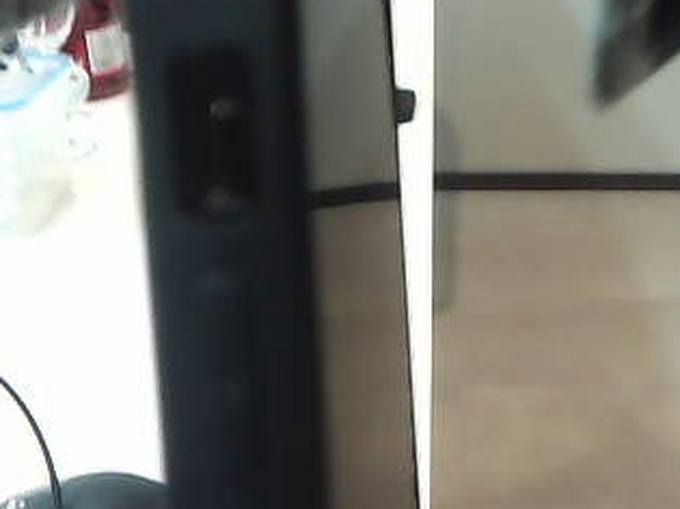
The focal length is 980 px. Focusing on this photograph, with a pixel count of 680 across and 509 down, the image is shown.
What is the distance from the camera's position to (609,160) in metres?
2.37

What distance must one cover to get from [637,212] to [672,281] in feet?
1.05

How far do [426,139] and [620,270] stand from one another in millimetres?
1292

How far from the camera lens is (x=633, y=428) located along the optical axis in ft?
5.48

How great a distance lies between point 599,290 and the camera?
205.8 cm

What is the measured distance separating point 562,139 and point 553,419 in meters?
0.89

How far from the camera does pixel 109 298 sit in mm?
726

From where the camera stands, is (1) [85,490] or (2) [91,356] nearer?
(1) [85,490]

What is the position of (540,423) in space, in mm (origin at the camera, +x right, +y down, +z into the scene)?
(350, 297, 1695)

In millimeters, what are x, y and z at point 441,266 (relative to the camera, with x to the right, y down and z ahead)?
(225, 27, 2170)

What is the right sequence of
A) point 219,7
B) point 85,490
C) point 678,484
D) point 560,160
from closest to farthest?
1. point 219,7
2. point 85,490
3. point 678,484
4. point 560,160

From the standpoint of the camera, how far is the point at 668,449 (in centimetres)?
162.2

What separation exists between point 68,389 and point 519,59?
1.82m

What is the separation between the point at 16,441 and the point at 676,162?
81.11 inches

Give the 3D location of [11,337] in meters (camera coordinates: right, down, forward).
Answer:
(-0.217, 0.055, 0.688)

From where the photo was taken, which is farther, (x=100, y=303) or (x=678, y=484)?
(x=678, y=484)

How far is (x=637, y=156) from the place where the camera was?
236.1 cm

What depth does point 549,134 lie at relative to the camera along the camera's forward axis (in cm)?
235.8

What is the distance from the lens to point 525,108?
91.73 inches

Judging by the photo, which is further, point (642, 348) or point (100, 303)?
point (642, 348)

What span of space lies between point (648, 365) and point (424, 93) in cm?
98.8

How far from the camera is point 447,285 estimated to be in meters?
2.10

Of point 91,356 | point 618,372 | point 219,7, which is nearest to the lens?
point 219,7
